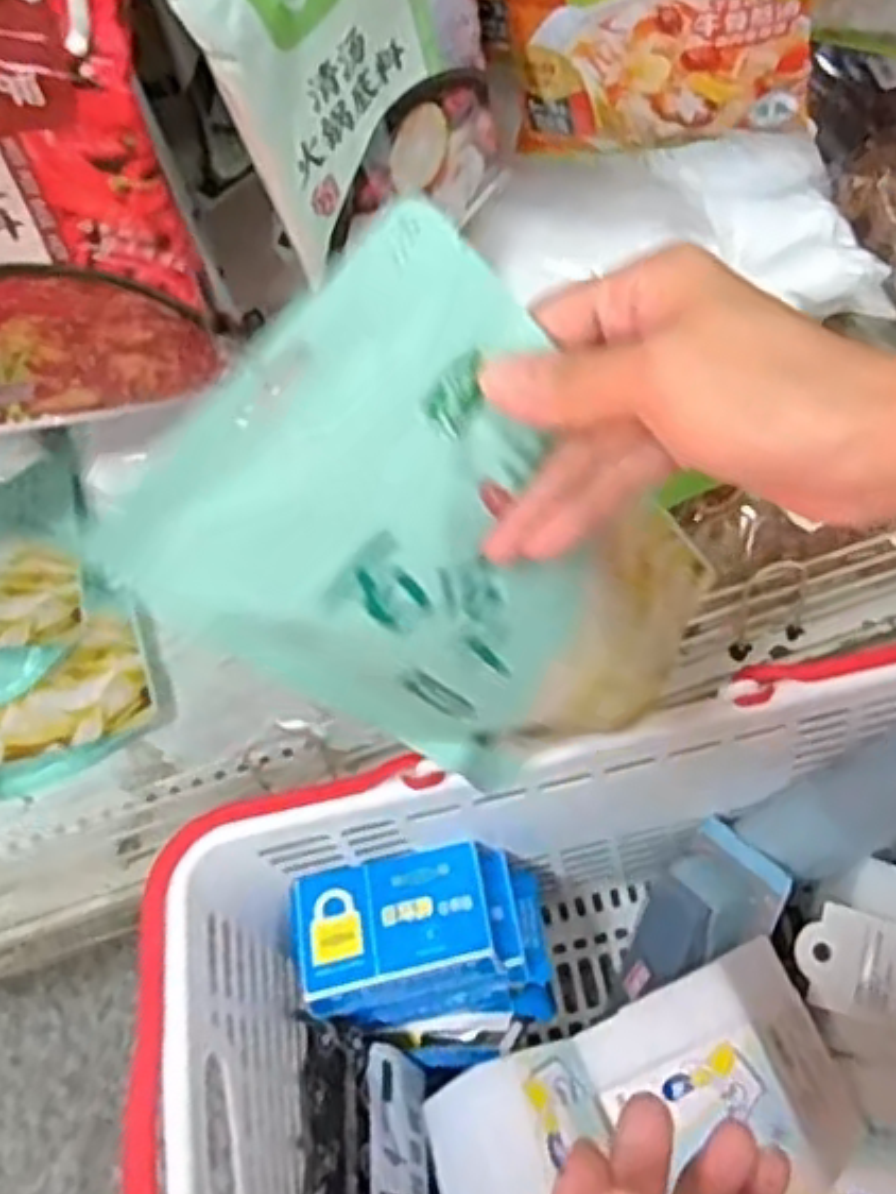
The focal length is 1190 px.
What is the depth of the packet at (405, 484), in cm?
39.4
